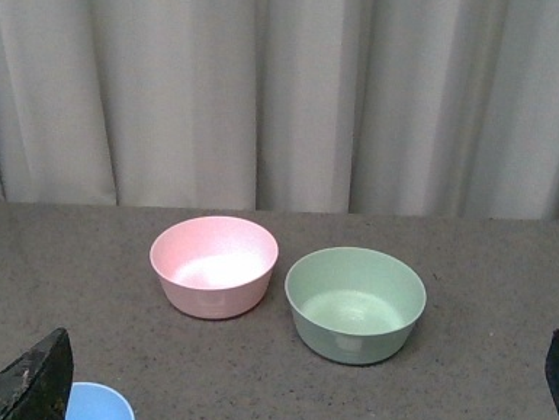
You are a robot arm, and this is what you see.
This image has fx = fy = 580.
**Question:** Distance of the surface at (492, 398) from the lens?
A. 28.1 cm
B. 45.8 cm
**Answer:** B

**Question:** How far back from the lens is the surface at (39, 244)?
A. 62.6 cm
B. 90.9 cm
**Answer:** A

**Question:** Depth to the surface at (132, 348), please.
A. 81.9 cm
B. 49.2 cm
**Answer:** B

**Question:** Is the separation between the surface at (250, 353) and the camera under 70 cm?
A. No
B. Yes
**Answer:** B

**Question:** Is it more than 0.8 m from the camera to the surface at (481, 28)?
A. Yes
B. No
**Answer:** B

